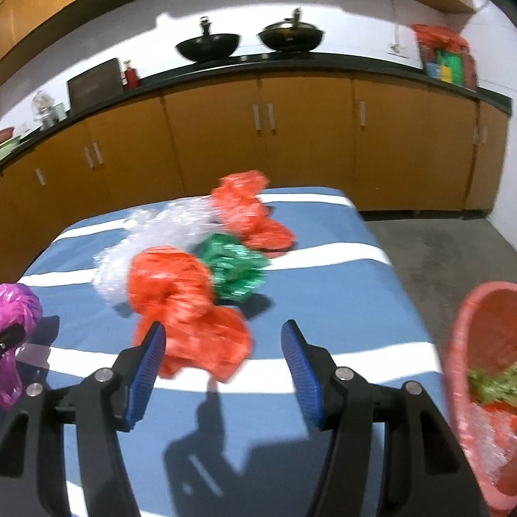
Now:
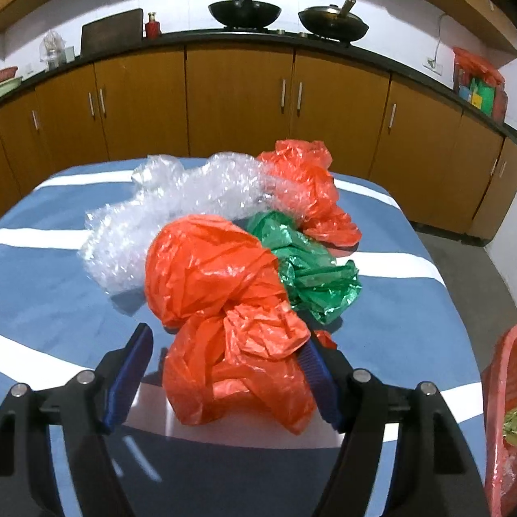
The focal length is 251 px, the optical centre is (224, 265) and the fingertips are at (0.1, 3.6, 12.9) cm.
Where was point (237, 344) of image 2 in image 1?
[169, 318]
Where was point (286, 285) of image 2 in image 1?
[217, 282]
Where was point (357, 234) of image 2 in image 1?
[287, 237]
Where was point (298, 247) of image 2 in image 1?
[226, 255]
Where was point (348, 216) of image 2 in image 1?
[280, 224]
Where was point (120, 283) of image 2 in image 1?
[117, 297]
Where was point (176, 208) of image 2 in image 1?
[148, 244]
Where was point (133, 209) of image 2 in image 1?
[123, 248]
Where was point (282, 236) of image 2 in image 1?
[212, 250]
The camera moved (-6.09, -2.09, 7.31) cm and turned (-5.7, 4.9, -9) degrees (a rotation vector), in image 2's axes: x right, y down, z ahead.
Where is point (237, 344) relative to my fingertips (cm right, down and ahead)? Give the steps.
Match in image 1: (169, 318)
Lens distortion: small
Without the rotation = (169, 318) rotated by (5.7, -4.9, 9) degrees = (141, 282)
Disparity in x = 141 - 237 = -96 px
Pixels from centre = 141 - 224 = -83 px
Depth = (focal length * move right - pixels from centre * move ahead) / disparity = (251 * (-6.09) - (-83) * 7.31) / (-96) = (-1528.59 - (-606.73)) / (-96) = -921.86 / (-96) = 9.6 cm
Right of the camera: about 0.5 cm
Down from the camera: about 3.2 cm
Offset = (right, down, depth) - fingertips = (0.5, 3.2, 9.6) - (0.1, 3.6, 12.9) = (0.4, -0.4, -3.3) cm
Would the fingertips close on that exact spot? maybe
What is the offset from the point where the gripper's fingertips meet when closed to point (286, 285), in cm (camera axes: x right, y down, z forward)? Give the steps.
Match in image 1: (217, 282)
Lens distortion: small
Without the rotation = (217, 282) rotated by (5.7, -4.9, 9) degrees = (195, 254)
Disparity in x = 195 - 286 = -91 px
Pixels from centre = 195 - 224 = -29 px
Depth = (focal length * move right - pixels from centre * move ahead) / disparity = (251 * (-6.09) - (-29) * 7.31) / (-91) = (-1528.59 - (-211.99)) / (-91) = -1316.6 / (-91) = 14.5 cm
Right of the camera = (x - centre x) * depth / focal length = (286 - 224) * 14.5 / 251 = 3.6 cm
Down from the camera = (y - centre y) * depth / focal length = (285 - 265) * 14.5 / 251 = 1.2 cm
Offset = (right, down, depth) - fingertips = (3.6, 1.2, 14.5) - (0.1, 3.6, 12.9) = (3.5, -2.4, 1.6) cm
Would the fingertips close on that exact spot? no
